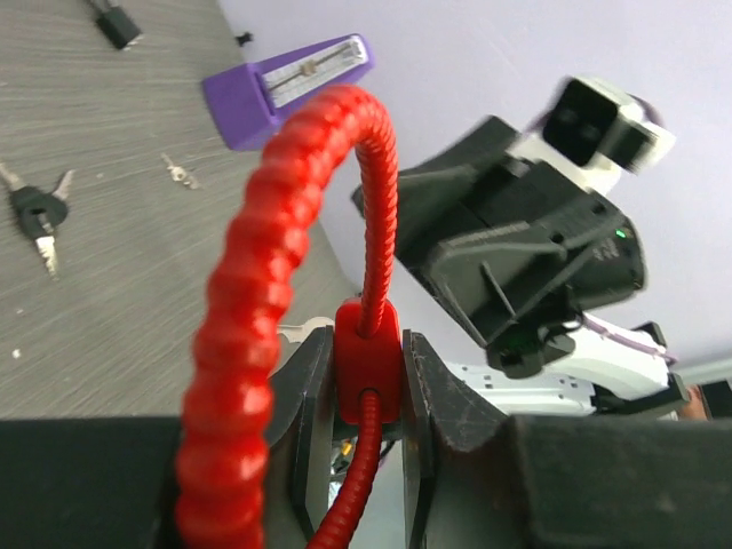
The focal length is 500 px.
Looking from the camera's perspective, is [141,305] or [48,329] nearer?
[48,329]

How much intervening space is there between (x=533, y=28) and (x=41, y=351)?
68.7 cm

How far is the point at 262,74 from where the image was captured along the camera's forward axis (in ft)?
1.986

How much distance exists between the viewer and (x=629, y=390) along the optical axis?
505mm

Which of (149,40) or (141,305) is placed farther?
(149,40)

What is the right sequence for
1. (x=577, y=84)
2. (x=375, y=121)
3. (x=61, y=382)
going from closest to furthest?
(x=375, y=121)
(x=577, y=84)
(x=61, y=382)

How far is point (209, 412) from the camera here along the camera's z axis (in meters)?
0.044

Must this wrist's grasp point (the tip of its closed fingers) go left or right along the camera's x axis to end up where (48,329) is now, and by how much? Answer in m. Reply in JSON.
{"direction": "left", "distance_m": 0.220}

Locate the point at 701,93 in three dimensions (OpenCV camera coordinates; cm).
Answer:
(45.3, -24.4, 65.4)

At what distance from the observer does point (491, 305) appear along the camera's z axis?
0.258 m

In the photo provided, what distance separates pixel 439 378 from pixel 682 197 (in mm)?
760

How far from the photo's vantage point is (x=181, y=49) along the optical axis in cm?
59.8

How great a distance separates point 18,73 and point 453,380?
0.448m

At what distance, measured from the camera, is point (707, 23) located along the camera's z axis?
2.057 feet

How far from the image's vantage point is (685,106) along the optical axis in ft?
2.178

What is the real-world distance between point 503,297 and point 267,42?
0.673m

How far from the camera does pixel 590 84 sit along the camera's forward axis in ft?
0.899

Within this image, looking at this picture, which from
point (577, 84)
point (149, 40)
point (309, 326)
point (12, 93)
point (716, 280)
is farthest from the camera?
point (716, 280)

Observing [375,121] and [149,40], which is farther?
[149,40]

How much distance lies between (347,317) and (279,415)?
0.052 m

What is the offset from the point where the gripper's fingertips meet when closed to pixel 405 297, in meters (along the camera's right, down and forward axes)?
(0.070, 0.022, 0.709)

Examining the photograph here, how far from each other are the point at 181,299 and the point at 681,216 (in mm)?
690

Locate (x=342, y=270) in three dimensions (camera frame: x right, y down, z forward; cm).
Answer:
(-3.8, -0.6, 81.2)

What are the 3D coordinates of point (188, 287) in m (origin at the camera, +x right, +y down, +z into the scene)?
(-0.173, 0.013, 0.482)

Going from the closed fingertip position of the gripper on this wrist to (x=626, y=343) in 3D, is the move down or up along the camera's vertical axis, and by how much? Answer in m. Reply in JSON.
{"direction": "down", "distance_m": 0.049}

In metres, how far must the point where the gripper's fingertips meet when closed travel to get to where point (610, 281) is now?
0.243

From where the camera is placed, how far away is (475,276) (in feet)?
0.744
